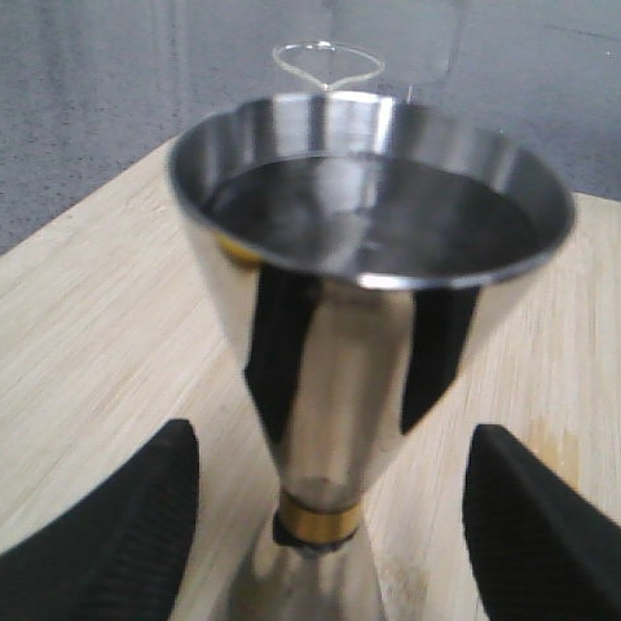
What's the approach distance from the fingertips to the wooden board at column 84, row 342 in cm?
9.4
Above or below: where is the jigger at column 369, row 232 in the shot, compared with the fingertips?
above
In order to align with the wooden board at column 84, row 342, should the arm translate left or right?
left
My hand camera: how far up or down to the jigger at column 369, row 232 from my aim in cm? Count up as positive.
+4.6
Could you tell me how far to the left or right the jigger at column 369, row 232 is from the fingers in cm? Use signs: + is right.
+0.5
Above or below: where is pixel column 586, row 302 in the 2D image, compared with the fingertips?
above
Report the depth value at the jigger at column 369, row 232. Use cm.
9.2
